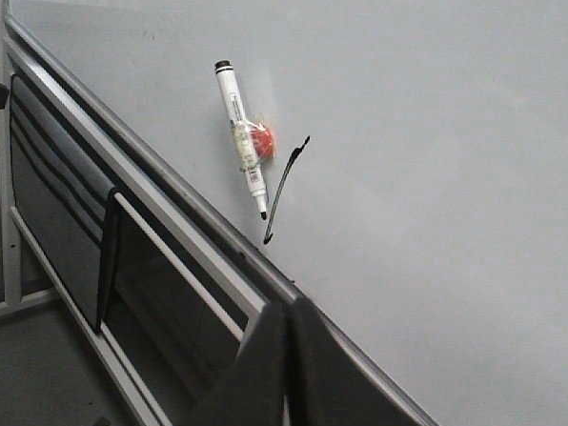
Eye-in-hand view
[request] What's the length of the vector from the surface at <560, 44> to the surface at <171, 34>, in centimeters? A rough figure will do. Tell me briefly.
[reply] The distance separating the surface at <560, 44> and the surface at <171, 34> is roughly 35 cm.
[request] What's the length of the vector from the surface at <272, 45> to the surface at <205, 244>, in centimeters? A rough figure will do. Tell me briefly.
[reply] The distance separating the surface at <272, 45> and the surface at <205, 244> is roughly 23 cm.
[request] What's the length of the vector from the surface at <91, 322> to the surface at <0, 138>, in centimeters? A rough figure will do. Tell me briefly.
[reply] The distance separating the surface at <91, 322> and the surface at <0, 138> is roughly 43 cm.
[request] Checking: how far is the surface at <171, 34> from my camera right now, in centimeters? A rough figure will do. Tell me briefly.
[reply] The z-distance from the camera to the surface at <171, 34> is 46 cm.
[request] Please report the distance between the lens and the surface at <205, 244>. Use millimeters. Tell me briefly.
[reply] The surface at <205, 244> appears at a camera distance of 501 mm.
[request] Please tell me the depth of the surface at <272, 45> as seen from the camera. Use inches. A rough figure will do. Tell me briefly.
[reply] The surface at <272, 45> appears at a camera distance of 15 in.
